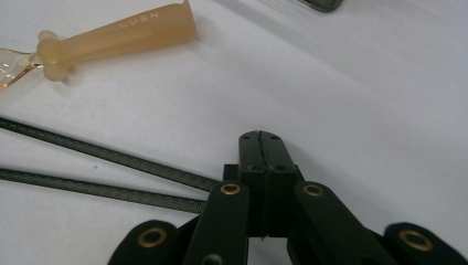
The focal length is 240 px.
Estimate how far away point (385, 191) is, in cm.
10.8
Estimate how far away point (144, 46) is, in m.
0.124
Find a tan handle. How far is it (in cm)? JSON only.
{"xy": [120, 35], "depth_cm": 11.8}
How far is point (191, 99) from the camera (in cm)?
12.0
